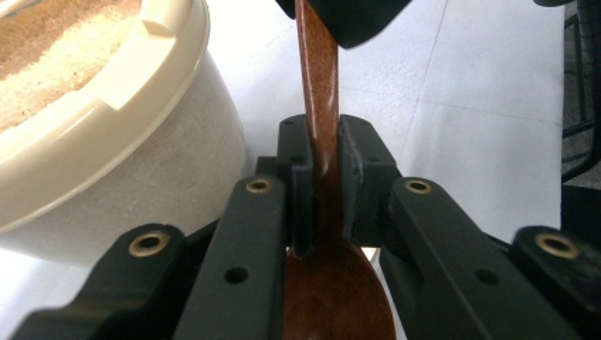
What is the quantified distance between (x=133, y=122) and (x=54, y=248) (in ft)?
0.307

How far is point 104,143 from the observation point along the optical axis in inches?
4.64

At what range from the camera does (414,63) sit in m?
0.299

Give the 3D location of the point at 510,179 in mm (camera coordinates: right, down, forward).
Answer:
(154, 7, 223)

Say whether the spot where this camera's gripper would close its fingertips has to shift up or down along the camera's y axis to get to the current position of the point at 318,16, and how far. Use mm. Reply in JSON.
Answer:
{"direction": "up", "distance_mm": 43}

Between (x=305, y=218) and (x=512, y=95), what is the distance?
0.858 ft

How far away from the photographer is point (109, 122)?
0.116m

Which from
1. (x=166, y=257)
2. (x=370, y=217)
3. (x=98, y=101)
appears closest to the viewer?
(x=166, y=257)

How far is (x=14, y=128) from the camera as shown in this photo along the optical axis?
0.371 feet

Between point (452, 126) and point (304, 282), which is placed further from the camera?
point (452, 126)

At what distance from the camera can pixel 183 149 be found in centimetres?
16.8

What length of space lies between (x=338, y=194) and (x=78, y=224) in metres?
0.131

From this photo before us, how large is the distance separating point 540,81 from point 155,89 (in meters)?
0.303

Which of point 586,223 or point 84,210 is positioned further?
point 586,223

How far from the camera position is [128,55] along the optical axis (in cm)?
12.9

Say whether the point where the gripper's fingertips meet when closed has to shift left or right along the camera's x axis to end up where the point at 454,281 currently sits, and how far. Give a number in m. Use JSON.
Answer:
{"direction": "right", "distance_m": 0.022}

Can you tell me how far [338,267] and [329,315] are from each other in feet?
0.047

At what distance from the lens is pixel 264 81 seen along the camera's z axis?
0.324m

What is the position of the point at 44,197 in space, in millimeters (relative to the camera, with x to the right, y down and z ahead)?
(-98, 10, 117)

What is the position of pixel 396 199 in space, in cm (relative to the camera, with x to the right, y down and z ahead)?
(2.4, 0.7, 7.7)

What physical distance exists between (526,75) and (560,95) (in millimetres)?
31

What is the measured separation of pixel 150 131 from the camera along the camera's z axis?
0.129 m

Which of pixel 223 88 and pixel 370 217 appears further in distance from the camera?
pixel 223 88

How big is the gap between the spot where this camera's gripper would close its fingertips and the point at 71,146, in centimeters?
8.8

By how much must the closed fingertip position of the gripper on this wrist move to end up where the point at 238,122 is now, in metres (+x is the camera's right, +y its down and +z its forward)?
(-0.054, -0.033, 0.136)

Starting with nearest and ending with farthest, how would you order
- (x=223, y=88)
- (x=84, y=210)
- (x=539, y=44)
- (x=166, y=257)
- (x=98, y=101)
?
1. (x=166, y=257)
2. (x=98, y=101)
3. (x=84, y=210)
4. (x=223, y=88)
5. (x=539, y=44)

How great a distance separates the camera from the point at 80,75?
129 mm
